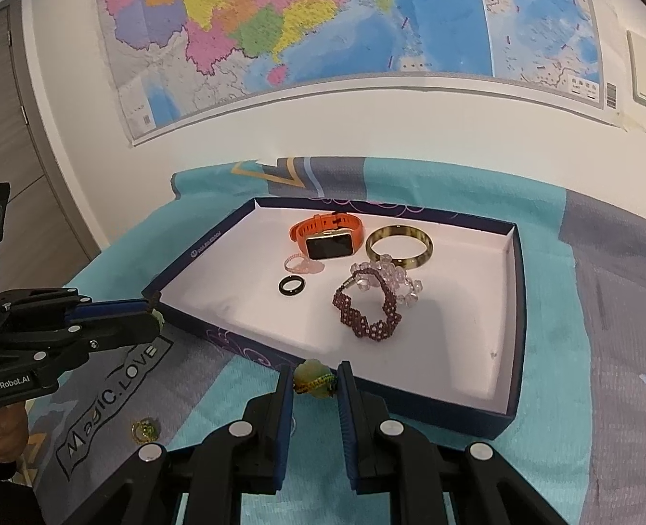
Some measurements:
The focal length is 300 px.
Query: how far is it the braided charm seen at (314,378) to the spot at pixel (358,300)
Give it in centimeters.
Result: 11.7
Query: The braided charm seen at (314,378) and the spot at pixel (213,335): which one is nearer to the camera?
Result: braided charm seen at (314,378)
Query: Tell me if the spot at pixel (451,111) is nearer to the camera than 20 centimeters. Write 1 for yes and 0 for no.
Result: 0
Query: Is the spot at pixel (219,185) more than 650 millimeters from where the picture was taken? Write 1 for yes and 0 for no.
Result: 0
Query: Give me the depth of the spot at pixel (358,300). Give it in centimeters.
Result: 22.5
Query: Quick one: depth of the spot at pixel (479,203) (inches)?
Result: 12.1
